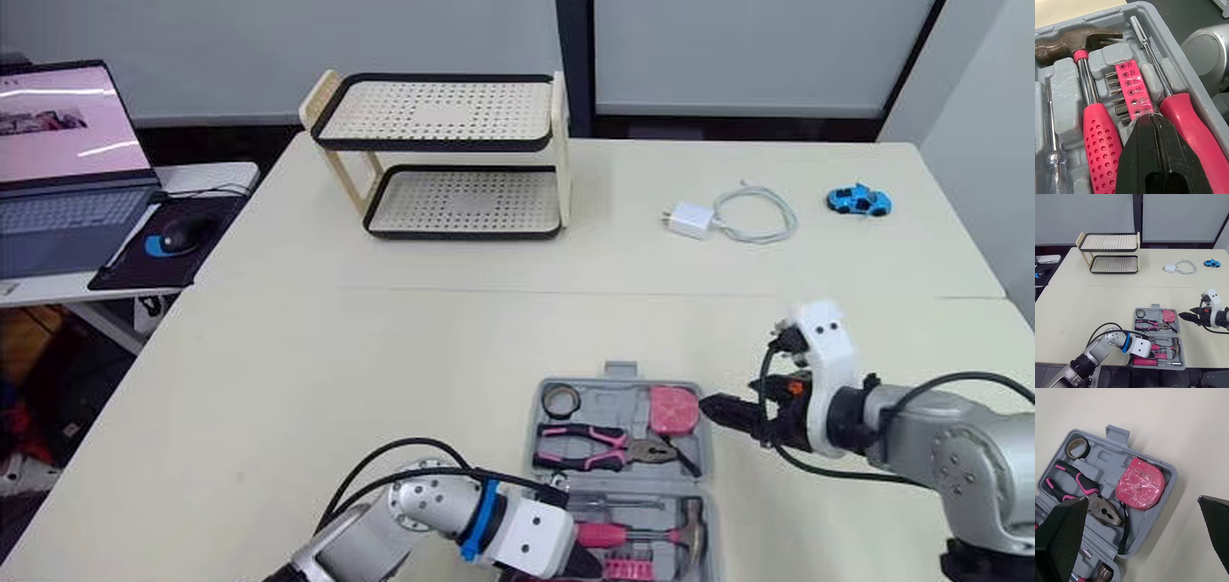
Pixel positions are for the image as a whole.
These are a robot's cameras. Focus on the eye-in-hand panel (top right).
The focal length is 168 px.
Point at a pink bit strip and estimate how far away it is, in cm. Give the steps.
Position in the image: (1131, 85)
Edge pixels: (1123, 93), (1145, 85)
Size in the image = √((1145 - 1123)² + (93 - 85)²) = 23 px
True size ≈ 1.6 cm
Distance from the camera = focal length · true size / size in the image = 168 · 1.6 / 23 = 11.7 cm
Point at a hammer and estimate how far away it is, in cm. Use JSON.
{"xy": [1078, 43], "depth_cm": 13.5}
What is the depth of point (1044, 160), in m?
0.098
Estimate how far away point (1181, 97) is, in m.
0.108
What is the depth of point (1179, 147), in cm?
6.5
